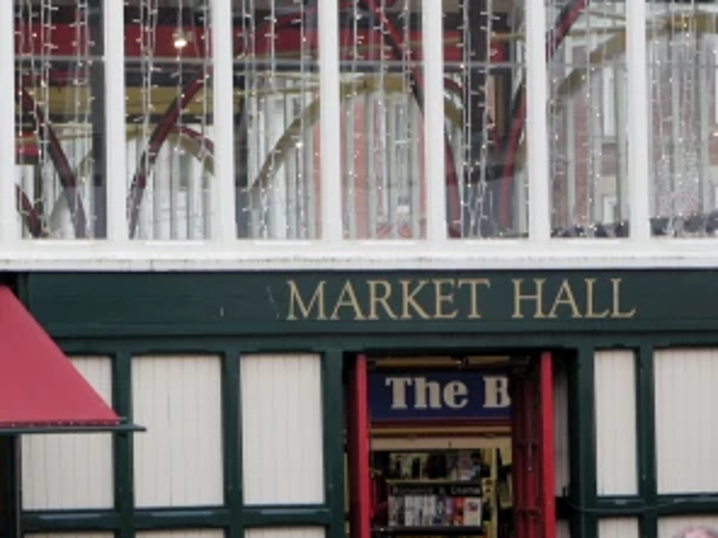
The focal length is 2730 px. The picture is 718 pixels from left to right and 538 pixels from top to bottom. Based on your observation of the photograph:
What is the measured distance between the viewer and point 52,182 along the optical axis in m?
15.4

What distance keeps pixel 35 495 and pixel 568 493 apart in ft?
10.7

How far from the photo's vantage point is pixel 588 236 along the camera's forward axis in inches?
642

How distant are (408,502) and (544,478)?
1619 mm

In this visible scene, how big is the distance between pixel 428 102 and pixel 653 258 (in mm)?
1616

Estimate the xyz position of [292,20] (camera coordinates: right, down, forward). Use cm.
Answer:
(-39, -144, 1584)

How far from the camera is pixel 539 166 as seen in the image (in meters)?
16.2

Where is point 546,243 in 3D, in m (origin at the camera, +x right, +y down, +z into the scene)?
(1.10, -0.15, 16.13)

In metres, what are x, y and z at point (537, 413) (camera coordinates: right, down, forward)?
(1.05, 0.86, 16.33)

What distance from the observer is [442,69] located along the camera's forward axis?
16.1 metres

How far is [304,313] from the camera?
51.1ft

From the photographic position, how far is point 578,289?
16.1 meters

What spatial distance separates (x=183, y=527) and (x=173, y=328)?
1116mm

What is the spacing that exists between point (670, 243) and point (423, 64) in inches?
71.8

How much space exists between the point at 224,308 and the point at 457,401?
210 cm

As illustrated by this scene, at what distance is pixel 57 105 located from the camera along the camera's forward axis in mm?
15425

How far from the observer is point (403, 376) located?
16787mm

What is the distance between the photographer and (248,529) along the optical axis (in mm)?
15424
